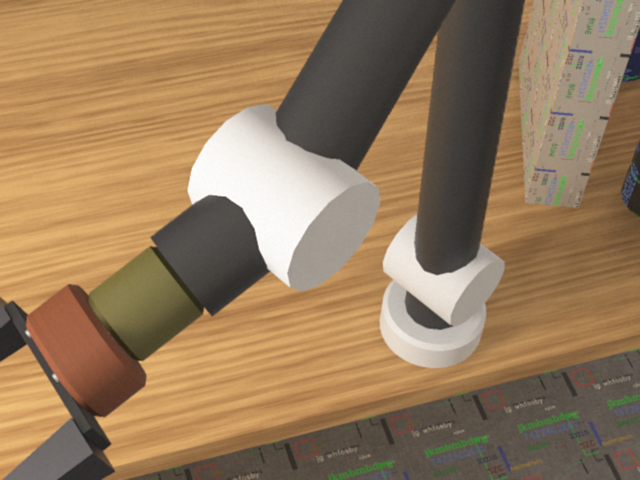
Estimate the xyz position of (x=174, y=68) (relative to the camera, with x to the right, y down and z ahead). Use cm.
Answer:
(-15.3, -18.1, 134.9)

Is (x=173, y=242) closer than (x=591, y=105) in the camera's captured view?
Yes

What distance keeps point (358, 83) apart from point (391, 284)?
49.0cm

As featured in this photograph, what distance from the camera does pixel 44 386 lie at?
1096mm

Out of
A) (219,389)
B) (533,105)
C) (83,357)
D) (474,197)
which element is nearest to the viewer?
(83,357)

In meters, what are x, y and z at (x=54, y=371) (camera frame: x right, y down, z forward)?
(-0.135, 0.067, 0.651)

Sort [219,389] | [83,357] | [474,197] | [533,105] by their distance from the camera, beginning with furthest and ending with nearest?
[533,105] → [219,389] → [474,197] → [83,357]

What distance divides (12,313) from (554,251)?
0.66 m

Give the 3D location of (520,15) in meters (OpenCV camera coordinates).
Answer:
(0.130, -0.146, 0.830)

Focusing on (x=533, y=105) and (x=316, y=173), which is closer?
(x=316, y=173)

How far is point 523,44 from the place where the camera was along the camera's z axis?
53.65 inches

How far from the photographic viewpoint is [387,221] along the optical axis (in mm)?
1235

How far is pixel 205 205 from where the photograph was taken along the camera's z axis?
671 mm

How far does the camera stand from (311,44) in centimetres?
138.6

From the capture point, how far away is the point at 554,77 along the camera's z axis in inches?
45.72

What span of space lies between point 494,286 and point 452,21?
328 millimetres

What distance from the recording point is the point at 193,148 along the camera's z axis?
4.198 ft

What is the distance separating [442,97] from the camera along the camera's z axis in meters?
0.89

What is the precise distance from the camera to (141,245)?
1198 mm

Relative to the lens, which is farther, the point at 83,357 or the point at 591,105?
the point at 591,105

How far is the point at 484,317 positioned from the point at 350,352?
0.12 meters

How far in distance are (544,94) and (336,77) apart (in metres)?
0.57

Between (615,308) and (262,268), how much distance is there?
597 millimetres
